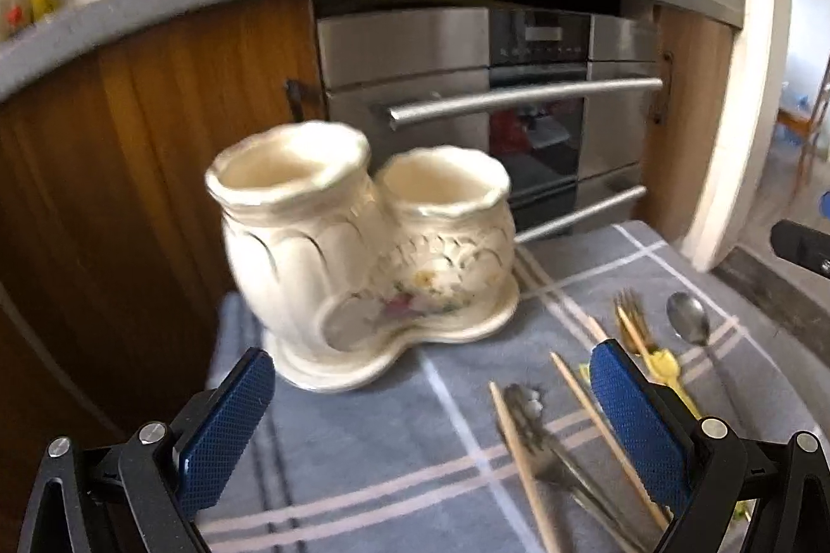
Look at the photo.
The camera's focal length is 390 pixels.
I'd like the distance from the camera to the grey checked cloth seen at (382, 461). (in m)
The grey checked cloth seen at (382, 461) sits about 0.204 metres away.
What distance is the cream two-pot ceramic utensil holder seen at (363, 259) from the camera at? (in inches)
It's roughly 7.5 inches from the lens.
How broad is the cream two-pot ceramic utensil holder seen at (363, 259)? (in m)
roughly 0.158 metres
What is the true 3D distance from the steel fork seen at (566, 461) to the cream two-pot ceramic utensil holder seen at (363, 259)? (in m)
It's about 0.167 metres.
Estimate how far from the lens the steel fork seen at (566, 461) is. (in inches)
7.7 inches or so.
